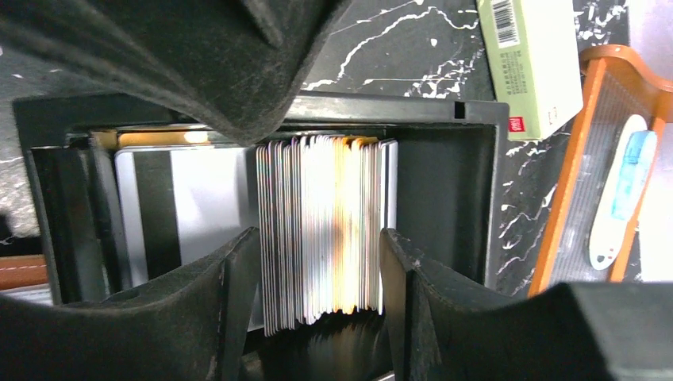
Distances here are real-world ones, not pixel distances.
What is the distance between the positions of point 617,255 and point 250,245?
1.449 feet

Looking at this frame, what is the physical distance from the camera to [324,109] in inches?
4.39

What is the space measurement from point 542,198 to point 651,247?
30.1 cm

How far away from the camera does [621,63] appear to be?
0.298m

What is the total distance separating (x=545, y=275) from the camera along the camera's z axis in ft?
1.000

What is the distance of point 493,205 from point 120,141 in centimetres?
15.8

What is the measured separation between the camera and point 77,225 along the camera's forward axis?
0.115m

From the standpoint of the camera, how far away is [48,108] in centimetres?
10.5

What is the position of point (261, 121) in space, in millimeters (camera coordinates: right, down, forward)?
(-19, -18, 85)

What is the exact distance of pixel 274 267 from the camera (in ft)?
0.518

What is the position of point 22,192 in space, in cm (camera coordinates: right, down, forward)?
(-12.2, -0.1, 13.2)

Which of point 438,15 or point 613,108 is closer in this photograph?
point 438,15

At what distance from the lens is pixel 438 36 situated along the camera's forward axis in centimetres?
22.9

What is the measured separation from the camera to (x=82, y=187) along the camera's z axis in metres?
0.114

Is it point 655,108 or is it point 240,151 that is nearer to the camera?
point 240,151

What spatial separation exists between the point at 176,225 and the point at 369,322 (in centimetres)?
10.1
